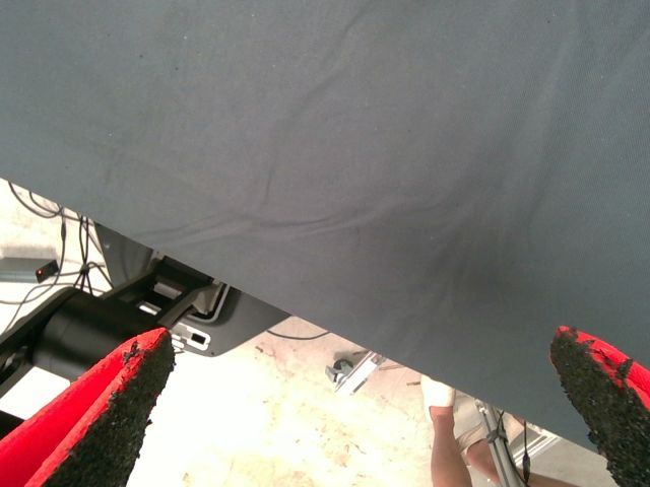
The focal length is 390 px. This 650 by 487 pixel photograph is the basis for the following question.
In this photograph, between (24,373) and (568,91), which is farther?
(24,373)

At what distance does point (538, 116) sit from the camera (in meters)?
0.265

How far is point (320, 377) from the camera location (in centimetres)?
145.7

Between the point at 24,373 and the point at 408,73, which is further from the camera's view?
the point at 24,373

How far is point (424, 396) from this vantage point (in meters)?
1.407

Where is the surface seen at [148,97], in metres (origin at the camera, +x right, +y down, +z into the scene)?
(-0.135, -0.103, 0.285)

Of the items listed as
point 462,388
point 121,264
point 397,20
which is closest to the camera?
point 397,20

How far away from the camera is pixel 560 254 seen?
11.75 inches

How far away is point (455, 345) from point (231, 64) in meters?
0.285

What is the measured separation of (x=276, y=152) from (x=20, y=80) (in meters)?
0.199

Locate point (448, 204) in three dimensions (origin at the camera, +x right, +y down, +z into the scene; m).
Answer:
(0.088, -0.025, 0.294)

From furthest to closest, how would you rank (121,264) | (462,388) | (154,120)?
(121,264), (462,388), (154,120)

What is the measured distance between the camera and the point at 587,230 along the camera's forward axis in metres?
0.290

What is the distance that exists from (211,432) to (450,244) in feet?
5.300

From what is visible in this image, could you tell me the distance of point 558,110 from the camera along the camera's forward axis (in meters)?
0.262

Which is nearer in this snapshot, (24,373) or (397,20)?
(397,20)

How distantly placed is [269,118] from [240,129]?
24 mm

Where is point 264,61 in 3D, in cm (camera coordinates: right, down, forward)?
(-4.6, -12.3, 27.0)

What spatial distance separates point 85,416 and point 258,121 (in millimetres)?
246

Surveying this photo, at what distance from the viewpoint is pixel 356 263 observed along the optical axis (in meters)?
0.318

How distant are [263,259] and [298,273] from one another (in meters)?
0.031

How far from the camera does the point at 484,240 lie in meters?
0.301

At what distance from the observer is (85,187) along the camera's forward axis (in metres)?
0.315
